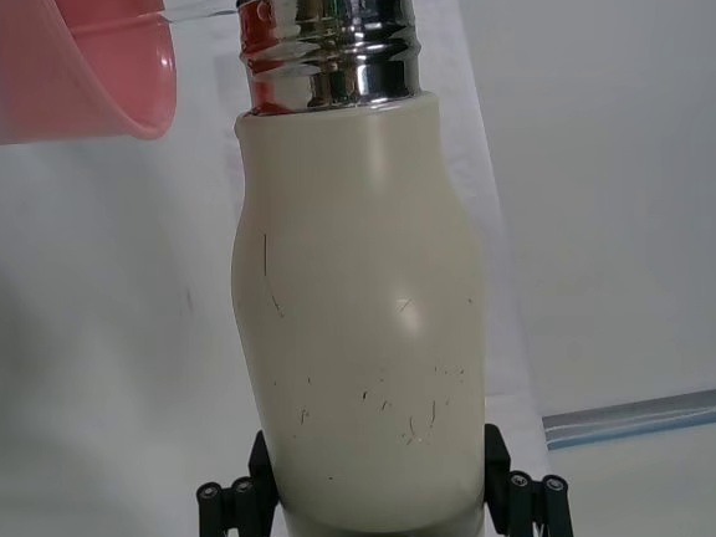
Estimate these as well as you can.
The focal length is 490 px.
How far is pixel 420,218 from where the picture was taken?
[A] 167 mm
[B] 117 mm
B
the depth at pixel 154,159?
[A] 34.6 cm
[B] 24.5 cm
A
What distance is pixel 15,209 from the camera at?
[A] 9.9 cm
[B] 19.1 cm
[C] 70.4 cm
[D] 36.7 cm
B
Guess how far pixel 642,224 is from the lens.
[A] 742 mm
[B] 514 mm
A
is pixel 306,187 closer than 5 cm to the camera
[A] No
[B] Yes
A
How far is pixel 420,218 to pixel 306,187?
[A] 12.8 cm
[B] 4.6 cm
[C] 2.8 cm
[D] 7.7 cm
C
